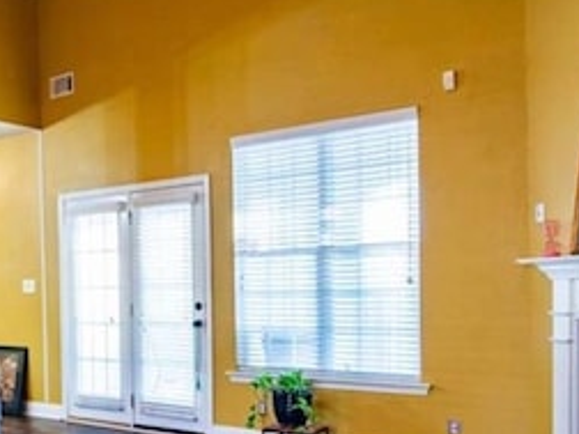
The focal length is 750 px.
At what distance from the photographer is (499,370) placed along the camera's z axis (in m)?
4.78

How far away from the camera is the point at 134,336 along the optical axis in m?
6.11

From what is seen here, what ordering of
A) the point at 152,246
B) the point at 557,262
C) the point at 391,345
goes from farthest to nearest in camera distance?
the point at 152,246 > the point at 391,345 > the point at 557,262

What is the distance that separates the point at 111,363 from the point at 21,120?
7.73 feet

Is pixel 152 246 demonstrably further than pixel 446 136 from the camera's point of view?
Yes

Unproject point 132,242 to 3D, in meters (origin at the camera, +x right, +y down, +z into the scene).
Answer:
(-1.32, 0.21, 6.16)

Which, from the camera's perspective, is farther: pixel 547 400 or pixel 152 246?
pixel 152 246

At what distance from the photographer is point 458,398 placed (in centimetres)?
488

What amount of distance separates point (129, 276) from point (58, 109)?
5.72 feet

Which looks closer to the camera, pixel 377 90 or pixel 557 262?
pixel 557 262

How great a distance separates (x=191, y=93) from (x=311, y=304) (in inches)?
75.2

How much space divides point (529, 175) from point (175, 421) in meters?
3.11

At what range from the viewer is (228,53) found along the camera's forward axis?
19.0 feet

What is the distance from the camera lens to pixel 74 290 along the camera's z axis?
255 inches

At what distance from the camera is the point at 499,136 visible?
4880 mm

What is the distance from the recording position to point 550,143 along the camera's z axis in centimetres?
464

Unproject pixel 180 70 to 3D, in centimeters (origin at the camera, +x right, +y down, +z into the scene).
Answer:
(-88, -114, 603)

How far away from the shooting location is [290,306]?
5.45 meters

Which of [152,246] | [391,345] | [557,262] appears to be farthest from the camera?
[152,246]

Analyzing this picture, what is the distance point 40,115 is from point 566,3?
4.33m

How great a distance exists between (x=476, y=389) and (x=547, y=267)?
3.06 ft

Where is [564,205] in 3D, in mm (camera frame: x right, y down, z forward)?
(1434, -34, 4495)

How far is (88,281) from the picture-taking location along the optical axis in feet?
21.0
